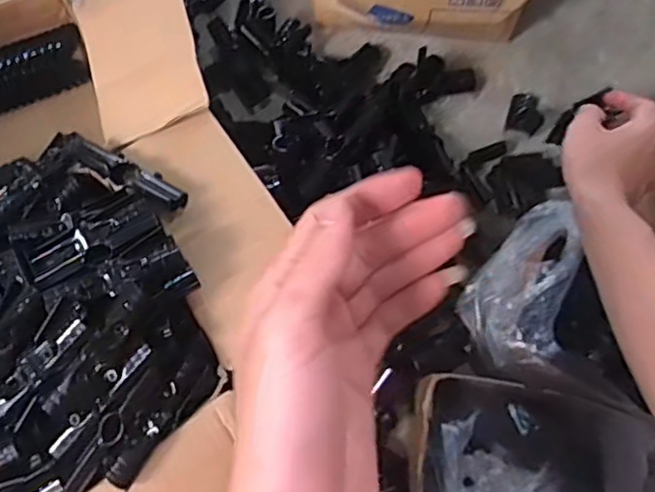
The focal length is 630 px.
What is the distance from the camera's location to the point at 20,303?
560 mm

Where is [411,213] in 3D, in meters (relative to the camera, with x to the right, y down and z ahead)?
(0.036, -0.017, 0.296)

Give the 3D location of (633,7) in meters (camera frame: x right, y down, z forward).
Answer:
(0.414, -0.334, 0.899)

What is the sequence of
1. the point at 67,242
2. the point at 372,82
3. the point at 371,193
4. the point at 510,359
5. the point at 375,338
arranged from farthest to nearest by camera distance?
the point at 372,82
the point at 510,359
the point at 67,242
the point at 375,338
the point at 371,193

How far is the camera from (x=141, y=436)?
59.0 centimetres

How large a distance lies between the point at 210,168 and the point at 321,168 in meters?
0.131

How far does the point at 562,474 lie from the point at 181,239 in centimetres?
46.6

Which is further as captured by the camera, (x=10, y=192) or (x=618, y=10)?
(x=618, y=10)

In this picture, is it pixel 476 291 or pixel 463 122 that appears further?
pixel 463 122

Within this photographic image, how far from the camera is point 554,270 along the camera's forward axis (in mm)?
694

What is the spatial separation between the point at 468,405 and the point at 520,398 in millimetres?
52

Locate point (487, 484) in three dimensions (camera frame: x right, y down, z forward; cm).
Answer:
(16.2, 24.5, 75.6)

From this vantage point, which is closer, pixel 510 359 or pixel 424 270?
pixel 424 270

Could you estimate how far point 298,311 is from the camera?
0.809ft

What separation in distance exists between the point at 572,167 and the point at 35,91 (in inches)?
26.72

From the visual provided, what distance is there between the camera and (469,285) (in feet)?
2.475

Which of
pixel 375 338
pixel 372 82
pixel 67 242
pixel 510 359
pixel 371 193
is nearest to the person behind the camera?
pixel 371 193

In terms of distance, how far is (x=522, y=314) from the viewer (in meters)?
0.695

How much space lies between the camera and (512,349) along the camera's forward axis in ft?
2.322

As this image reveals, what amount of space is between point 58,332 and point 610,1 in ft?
2.727

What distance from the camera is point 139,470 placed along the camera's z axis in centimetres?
59.8

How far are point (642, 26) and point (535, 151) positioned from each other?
255 mm

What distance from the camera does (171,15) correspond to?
688 mm
